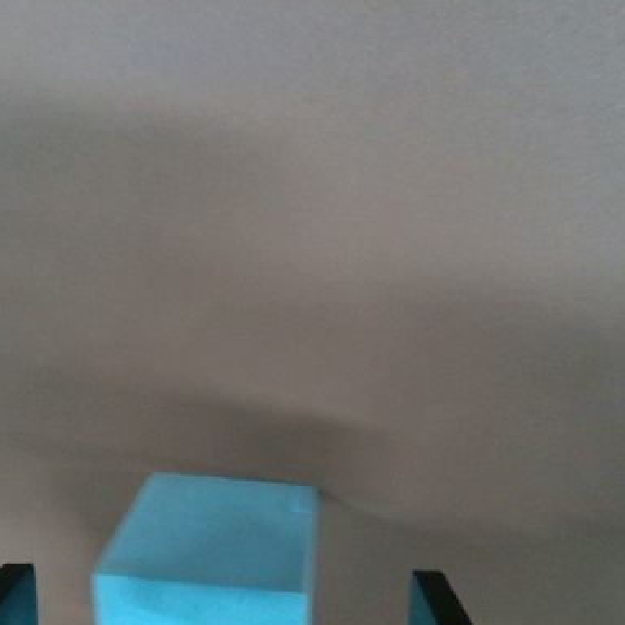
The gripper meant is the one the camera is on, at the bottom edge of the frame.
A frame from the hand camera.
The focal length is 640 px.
<question>Break down the path from the hand to the light blue block @ <202, 583> into its three gripper-frame parts. Report lengths in centimeters. Return JSON. Use signs: + is right and up and forward.</question>
<answer>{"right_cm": -0.6, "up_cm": 0.3, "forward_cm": 0.5}</answer>
